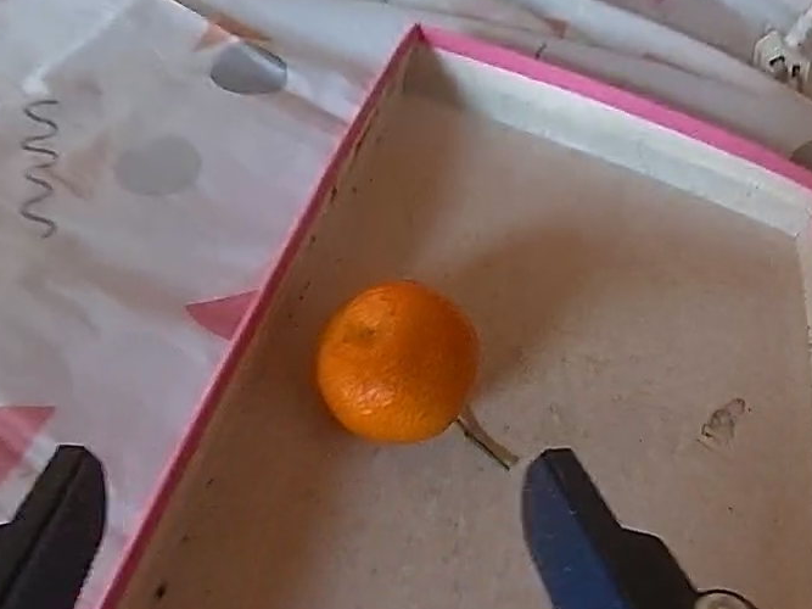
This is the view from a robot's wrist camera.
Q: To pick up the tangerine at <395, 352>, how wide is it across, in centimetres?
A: 3.9 centimetres
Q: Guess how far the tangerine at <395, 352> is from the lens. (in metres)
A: 0.172 metres
